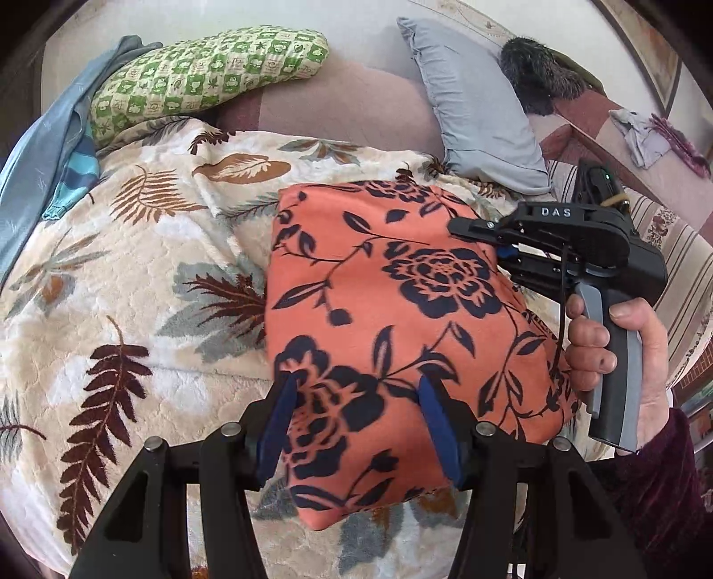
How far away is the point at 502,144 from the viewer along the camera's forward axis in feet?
1.663

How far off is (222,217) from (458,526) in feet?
1.236

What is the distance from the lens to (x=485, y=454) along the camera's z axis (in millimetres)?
64

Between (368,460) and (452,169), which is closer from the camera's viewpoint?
(368,460)

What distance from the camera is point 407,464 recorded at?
0.355ft

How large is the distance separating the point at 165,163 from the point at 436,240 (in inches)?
17.51

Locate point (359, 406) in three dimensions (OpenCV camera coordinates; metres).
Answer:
(0.002, 0.046, 0.119)

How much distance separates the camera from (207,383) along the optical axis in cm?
17.1

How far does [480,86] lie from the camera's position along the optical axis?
47.7 cm

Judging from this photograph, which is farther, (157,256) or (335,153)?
(335,153)

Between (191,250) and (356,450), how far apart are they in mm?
252

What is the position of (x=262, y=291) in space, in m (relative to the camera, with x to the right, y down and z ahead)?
(-0.081, -0.013, 0.231)

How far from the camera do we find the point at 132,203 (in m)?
0.258

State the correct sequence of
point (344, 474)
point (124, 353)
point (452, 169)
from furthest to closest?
1. point (452, 169)
2. point (124, 353)
3. point (344, 474)

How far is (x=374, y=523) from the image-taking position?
0.471 feet

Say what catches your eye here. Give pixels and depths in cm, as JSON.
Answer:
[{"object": "grey pillow", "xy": [472, 112], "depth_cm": 46.6}]

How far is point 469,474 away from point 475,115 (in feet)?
2.226

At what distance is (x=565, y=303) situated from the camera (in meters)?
0.159
